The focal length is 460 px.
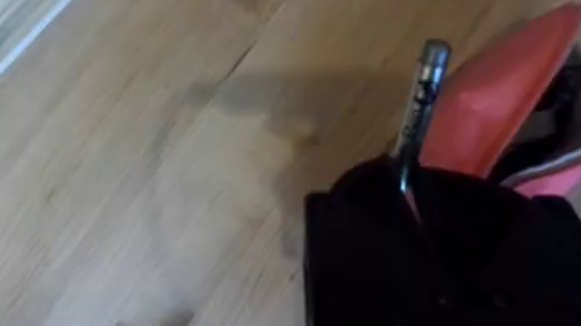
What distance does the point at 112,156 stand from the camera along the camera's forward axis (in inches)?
14.40

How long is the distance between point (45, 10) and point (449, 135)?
317 mm

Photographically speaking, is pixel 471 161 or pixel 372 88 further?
pixel 372 88

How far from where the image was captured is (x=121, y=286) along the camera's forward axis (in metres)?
0.363

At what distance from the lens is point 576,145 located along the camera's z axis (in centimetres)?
29.2

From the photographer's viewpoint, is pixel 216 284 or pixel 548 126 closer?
pixel 548 126

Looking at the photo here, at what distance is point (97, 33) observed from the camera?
36.8 centimetres

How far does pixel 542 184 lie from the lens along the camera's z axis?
294mm

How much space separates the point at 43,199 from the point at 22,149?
1.71 inches

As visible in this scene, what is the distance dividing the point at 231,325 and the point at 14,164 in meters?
0.212

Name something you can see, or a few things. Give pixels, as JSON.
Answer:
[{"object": "pen", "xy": [417, 97]}]

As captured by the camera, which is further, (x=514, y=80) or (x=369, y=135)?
(x=369, y=135)

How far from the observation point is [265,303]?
0.364 metres

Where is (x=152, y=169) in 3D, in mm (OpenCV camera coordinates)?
(-109, 5, 366)

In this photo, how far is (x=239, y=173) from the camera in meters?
0.367

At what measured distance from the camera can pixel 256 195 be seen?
14.43 inches

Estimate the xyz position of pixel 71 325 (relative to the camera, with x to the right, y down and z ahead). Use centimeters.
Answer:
(-16.9, 12.5, 36.1)

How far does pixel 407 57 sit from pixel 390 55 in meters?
0.015
